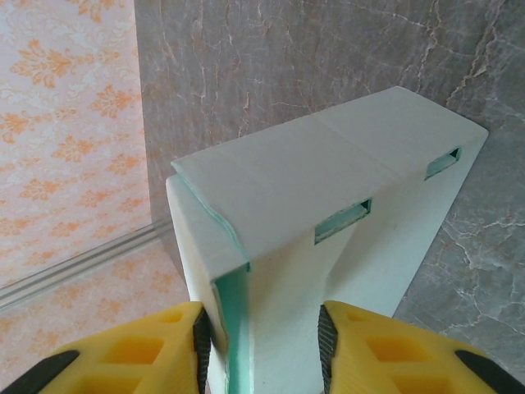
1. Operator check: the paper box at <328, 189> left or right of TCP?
right
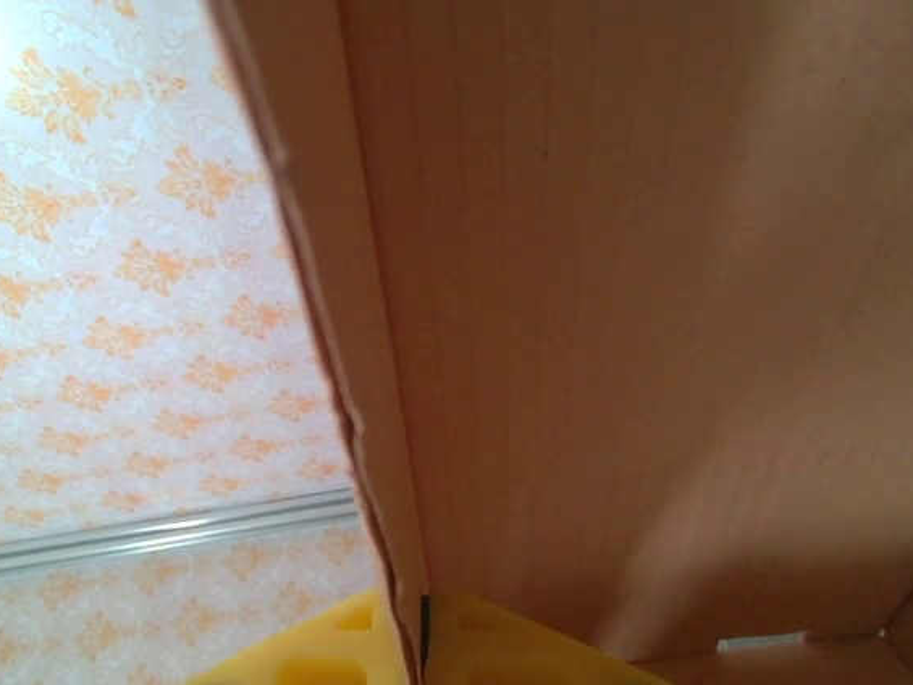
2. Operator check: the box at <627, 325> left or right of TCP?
right
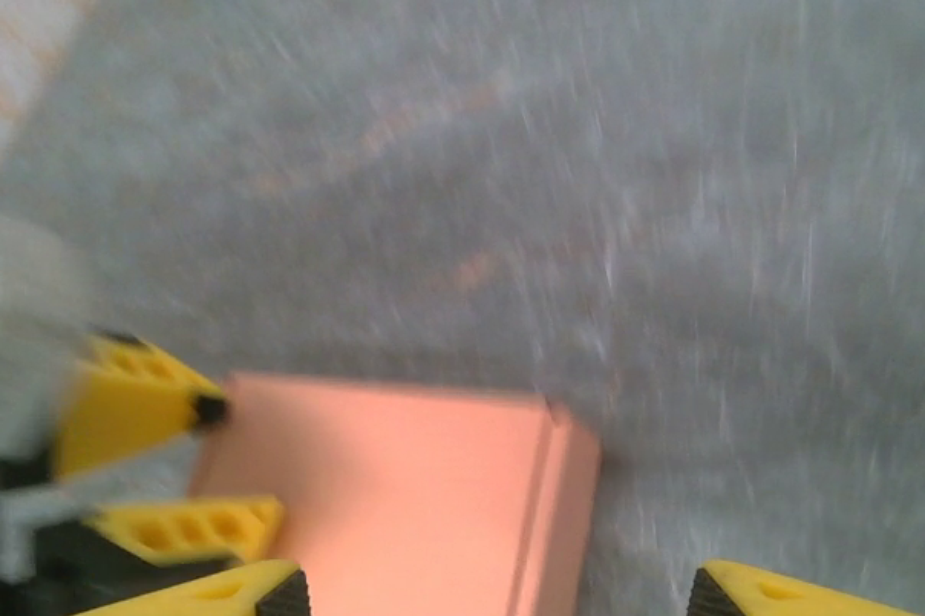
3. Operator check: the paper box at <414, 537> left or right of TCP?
left
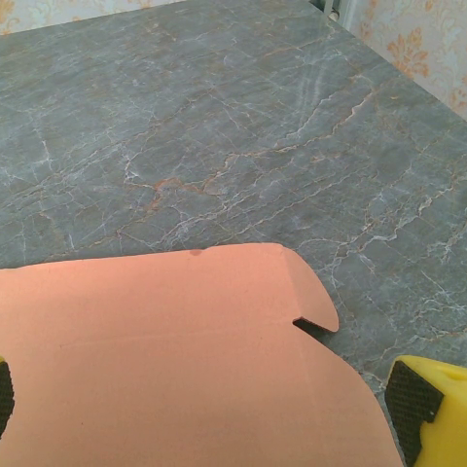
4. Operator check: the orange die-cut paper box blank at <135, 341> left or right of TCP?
left
